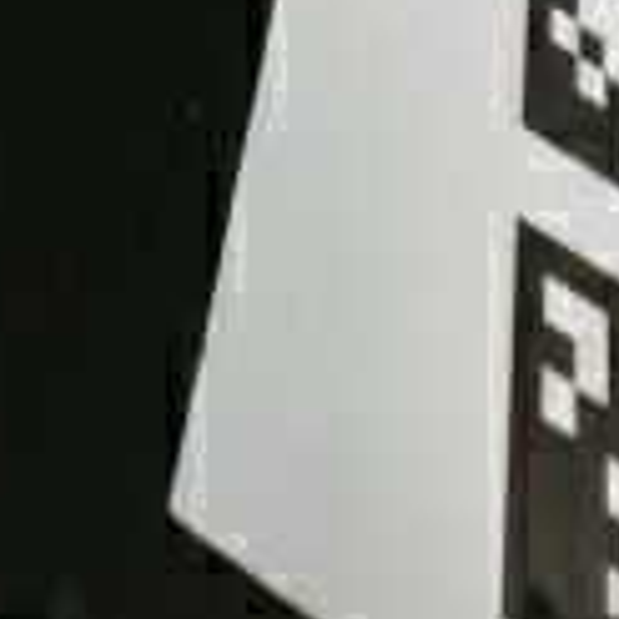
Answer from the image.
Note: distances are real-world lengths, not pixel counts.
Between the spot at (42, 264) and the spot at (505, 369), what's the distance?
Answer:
Approximately 8.1 centimetres.
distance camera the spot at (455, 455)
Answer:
Approximately 13.6 centimetres.
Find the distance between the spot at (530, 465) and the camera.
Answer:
Approximately 14.0 centimetres.
